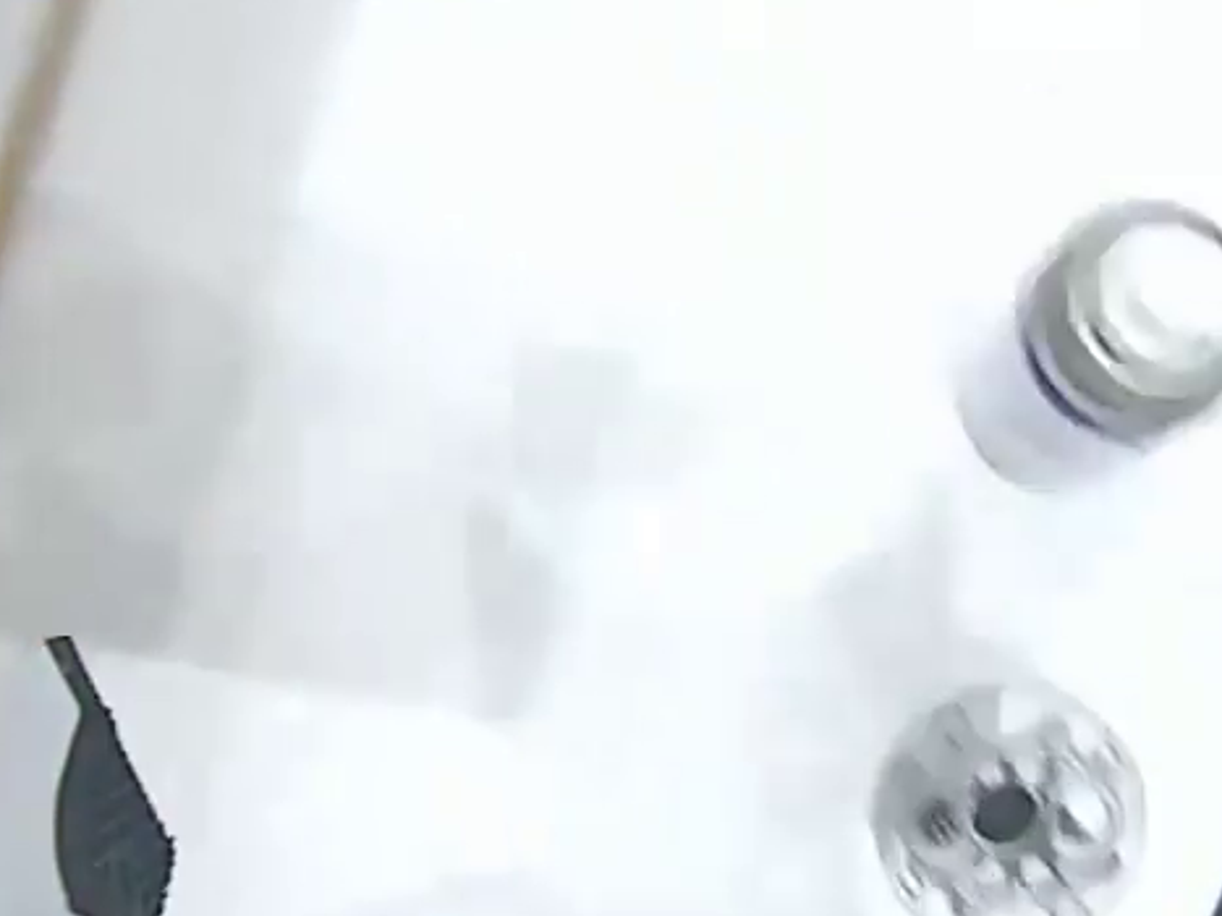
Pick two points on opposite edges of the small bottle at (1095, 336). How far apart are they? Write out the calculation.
Real span ≈ 4.1 cm
Opposite edges: (1031, 272), (1185, 426)
Span in pixels = √((1185 - 1031)² + (426 - 272)²) = 218 px
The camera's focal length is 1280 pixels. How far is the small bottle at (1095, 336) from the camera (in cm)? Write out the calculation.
Depth = focal length × real span / span in pixels = 1280 × 4.1 / 218 = 24.1 cm
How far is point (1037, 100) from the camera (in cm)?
33.2
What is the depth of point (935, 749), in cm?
29.2
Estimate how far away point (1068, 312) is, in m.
0.230
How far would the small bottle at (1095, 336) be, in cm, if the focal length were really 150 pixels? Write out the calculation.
Depth = focal length × real span / span in pixels = 150 × 4.1 / 218 = 2.8 cm
